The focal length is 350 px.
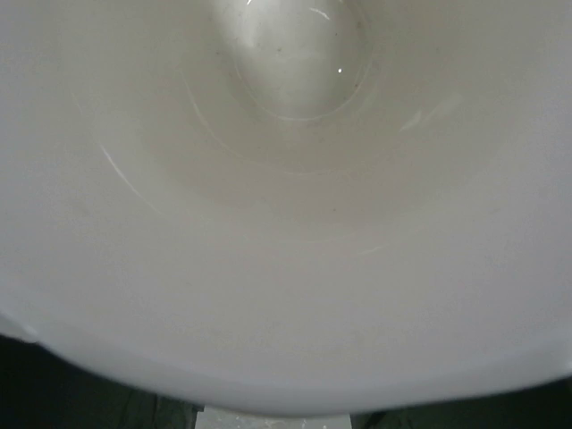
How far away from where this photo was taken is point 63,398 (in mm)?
49

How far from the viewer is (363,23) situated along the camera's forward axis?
118 millimetres

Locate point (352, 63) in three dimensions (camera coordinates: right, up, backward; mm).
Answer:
(23, 54, -122)

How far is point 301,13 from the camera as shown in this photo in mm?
119

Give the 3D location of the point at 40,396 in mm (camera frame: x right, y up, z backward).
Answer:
(-31, -23, -44)

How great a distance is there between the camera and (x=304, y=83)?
12.6cm

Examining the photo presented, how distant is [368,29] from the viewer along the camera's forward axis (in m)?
0.12

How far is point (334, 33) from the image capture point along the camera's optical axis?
12.1 centimetres

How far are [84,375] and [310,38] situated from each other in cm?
11.8

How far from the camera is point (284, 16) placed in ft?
0.39

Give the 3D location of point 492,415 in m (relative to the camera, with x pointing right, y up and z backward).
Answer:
(0.028, -0.026, -0.046)

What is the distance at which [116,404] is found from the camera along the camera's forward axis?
0.06 metres

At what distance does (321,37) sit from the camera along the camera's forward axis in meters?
0.12
